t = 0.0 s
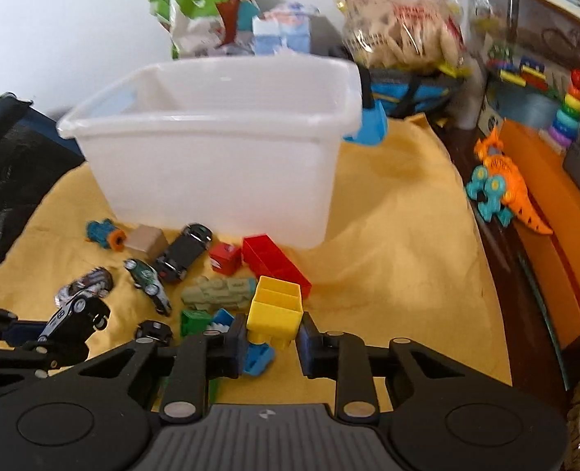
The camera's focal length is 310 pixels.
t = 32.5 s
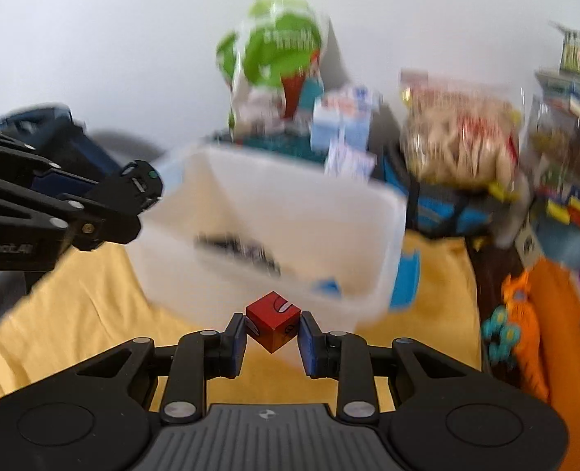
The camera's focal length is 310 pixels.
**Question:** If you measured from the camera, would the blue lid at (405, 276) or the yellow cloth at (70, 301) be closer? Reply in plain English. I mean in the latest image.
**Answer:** Of the blue lid at (405, 276) and the yellow cloth at (70, 301), the shallower in depth is the blue lid.

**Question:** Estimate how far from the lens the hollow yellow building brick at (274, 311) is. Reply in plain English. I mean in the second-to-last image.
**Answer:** Relative to the camera, the hollow yellow building brick at (274, 311) sits at a depth of 0.127 metres.

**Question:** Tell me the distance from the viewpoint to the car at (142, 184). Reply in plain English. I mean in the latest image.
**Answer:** Measured from the camera, the car at (142, 184) is 0.151 metres away.

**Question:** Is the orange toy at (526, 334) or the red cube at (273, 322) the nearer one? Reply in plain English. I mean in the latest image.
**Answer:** Comparing the orange toy at (526, 334) and the red cube at (273, 322), the smaller distance from the camera belongs to the red cube.

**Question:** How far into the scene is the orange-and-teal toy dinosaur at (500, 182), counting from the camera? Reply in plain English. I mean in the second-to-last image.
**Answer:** From where the picture was taken, the orange-and-teal toy dinosaur at (500, 182) is about 0.307 metres away.

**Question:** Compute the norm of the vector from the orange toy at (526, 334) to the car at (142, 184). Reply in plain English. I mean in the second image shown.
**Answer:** The distance of the orange toy at (526, 334) from the car at (142, 184) is about 0.419 metres.

